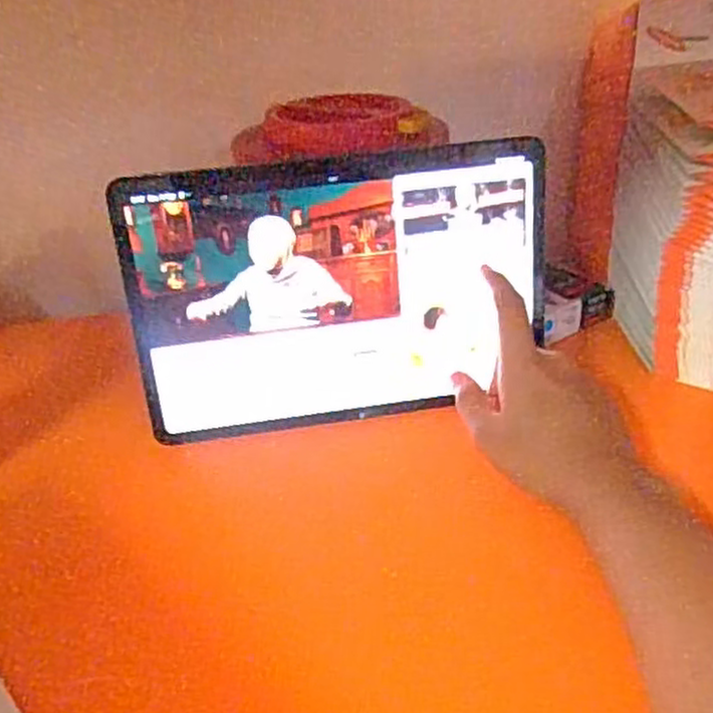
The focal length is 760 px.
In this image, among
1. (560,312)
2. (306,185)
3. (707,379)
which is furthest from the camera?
(560,312)

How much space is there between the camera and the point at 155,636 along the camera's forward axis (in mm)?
506

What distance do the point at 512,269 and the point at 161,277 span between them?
212 mm

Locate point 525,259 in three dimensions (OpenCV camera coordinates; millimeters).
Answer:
(104, -60, 469)

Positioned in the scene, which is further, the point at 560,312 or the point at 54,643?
the point at 560,312

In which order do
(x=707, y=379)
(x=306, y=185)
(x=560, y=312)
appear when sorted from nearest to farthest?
(x=306, y=185) → (x=707, y=379) → (x=560, y=312)

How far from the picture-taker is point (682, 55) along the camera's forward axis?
1.725ft

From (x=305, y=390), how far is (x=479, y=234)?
5.65 inches

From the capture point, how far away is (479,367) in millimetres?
478

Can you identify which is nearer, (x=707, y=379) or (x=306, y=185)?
(x=306, y=185)

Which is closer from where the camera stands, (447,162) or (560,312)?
(447,162)

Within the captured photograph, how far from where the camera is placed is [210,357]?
46.1 centimetres

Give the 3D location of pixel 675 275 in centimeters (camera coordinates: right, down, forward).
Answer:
(20.4, -5.2, 48.7)

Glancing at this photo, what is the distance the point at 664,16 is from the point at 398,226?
0.26m

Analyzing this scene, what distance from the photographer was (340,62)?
71.7 centimetres

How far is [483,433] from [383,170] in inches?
6.28

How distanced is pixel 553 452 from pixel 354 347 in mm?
144

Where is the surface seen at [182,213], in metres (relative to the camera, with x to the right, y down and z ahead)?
(-0.098, -0.081, 0.429)

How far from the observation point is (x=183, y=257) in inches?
17.27

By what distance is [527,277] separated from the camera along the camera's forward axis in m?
0.47

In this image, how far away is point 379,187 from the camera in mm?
437

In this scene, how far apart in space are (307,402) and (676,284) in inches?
9.76

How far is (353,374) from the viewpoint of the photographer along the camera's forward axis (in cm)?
47.8
